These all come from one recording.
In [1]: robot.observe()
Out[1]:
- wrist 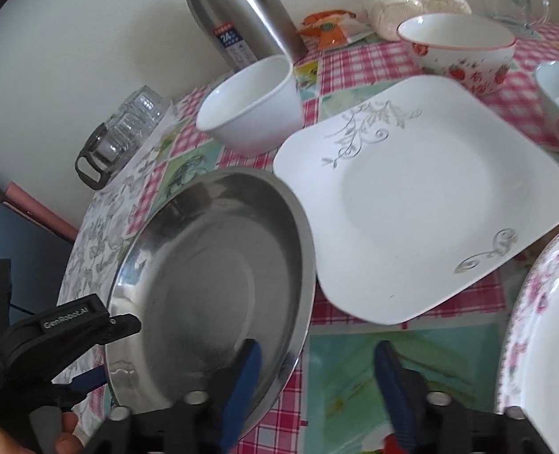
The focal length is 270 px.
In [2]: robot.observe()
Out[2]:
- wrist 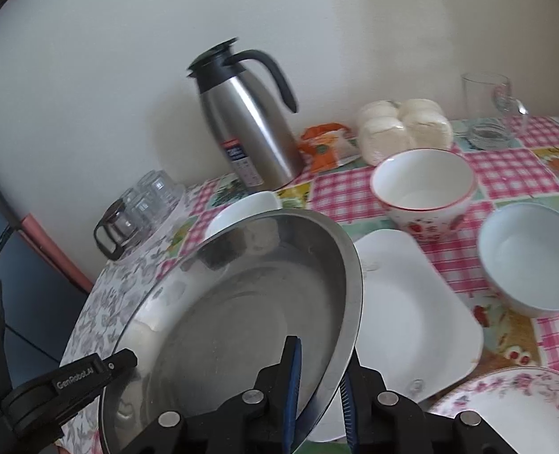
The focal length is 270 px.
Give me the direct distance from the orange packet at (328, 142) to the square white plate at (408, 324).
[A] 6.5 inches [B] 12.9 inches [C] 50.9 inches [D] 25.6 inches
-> [B]
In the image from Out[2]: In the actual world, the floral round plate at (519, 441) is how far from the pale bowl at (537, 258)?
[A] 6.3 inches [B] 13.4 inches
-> [A]
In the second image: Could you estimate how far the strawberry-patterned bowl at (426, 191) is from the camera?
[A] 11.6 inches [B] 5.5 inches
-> [A]
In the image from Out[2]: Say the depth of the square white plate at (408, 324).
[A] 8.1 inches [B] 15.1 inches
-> [A]
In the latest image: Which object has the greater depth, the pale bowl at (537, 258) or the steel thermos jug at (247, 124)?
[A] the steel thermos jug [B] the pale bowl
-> [A]
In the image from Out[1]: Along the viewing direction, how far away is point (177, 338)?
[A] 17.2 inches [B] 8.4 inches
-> [B]
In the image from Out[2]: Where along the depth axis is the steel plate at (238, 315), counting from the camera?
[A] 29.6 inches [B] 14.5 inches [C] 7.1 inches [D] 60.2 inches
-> [C]
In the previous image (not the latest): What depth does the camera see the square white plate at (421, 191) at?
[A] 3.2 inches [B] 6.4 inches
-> [B]
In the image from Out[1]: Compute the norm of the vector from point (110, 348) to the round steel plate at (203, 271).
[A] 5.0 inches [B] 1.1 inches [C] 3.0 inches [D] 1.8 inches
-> [A]
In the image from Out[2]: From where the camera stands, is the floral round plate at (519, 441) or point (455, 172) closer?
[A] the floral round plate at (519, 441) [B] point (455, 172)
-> [A]
